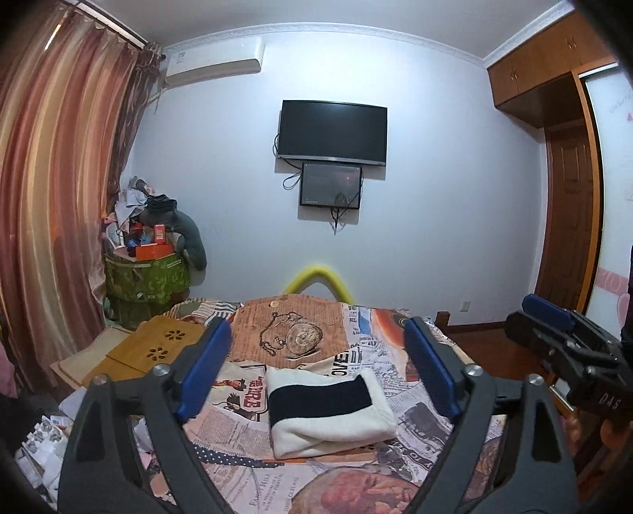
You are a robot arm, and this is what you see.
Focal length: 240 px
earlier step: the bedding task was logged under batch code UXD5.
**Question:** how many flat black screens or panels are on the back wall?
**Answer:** two of them

**Question:** Looking at this photo, what's the depth of the spot at (158, 348) (metres)? Return JSON.
**Answer:** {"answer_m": 0.65}

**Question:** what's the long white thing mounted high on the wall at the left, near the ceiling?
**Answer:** it's an air conditioner unit.

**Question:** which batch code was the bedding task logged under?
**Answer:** it was logged under batch code UXD5.

**Question:** From the camera's point of view, is the spot at pixel (343, 368) more than 0.3m away? Return JSON.
**Answer:** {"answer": true}

**Question:** Taking the newspaper-print bedspread at (301, 344) as the reference, how far behind it is the spot at pixel (342, 92) in depth (metres)? Return JSON.
**Answer:** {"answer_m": 0.67}

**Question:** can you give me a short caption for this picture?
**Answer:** a gripper reaches toward a folded white and black cloth on a bed in a cluttered bedroom.

